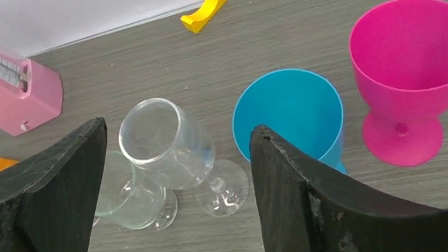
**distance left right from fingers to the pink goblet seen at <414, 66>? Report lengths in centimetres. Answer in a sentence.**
Measured sideways from the fingers, the position of the pink goblet seen at <414, 66> is 20.5 centimetres to the right.

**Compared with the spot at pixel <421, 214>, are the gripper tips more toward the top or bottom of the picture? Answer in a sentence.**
The gripper tips are closer to the top edge than the spot at pixel <421, 214>.

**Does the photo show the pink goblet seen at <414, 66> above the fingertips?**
Yes.

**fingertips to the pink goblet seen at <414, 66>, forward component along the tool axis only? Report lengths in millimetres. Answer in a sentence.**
In the gripper's forward direction, the gap from the tips to the pink goblet seen at <414, 66> measures 144 millimetres.

